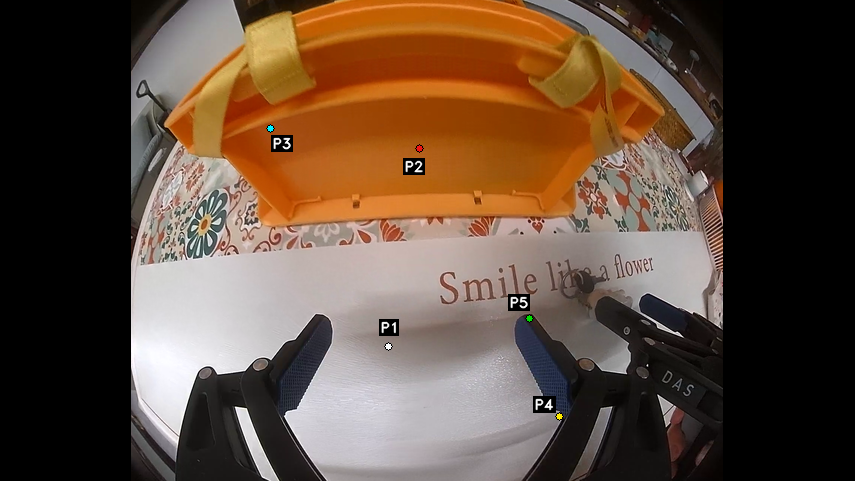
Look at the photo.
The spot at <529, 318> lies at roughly 10.1 cm from the camera.
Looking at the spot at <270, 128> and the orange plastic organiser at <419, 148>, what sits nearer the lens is the spot at <270, 128>.
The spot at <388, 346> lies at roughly 15.1 cm from the camera.
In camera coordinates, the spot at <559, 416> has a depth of 12.7 cm.
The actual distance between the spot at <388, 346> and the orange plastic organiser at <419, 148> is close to 13.5 cm.
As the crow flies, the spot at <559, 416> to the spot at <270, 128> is 29.2 cm.
